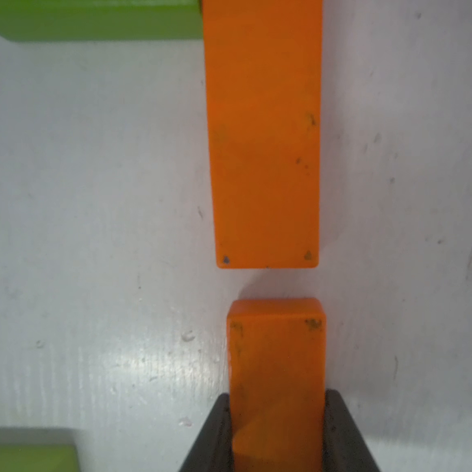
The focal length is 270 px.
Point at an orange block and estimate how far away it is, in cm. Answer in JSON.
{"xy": [262, 36], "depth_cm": 6.9}
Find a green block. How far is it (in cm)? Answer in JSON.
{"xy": [18, 19], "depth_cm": 7.3}
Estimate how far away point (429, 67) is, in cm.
7.9
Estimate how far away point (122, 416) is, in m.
0.10
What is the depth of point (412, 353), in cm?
9.2
